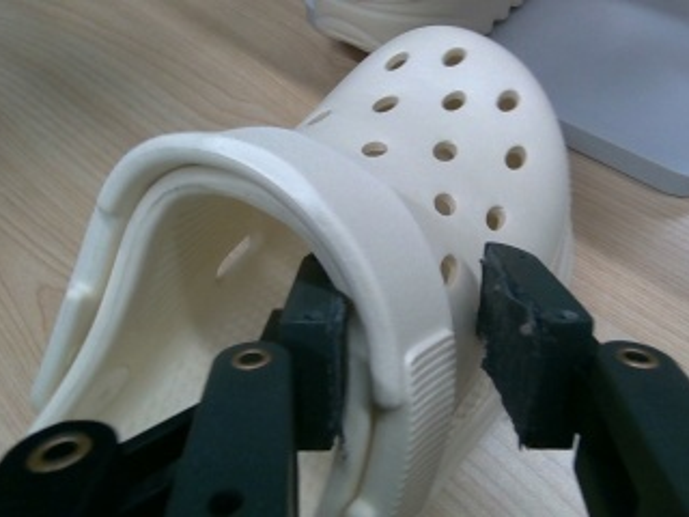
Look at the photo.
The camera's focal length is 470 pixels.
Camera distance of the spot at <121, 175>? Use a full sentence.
The spot at <121, 175> appears at a camera distance of 3.8 in.
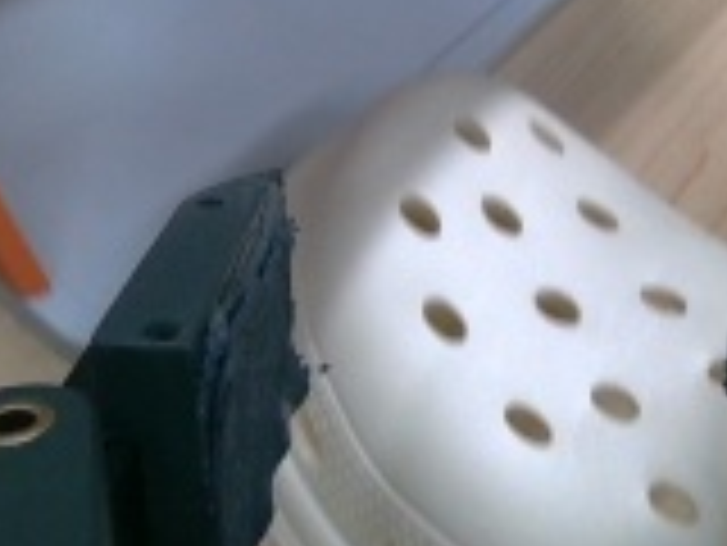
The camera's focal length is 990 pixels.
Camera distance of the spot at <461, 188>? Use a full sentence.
The spot at <461, 188> appears at a camera distance of 7.7 in.
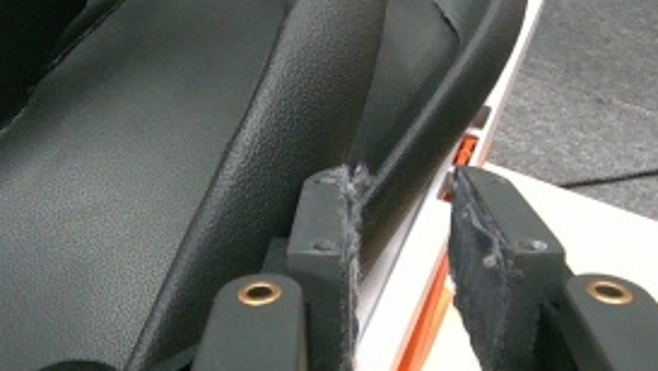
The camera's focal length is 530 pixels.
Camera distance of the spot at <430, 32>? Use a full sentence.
The spot at <430, 32> appears at a camera distance of 6.4 in.
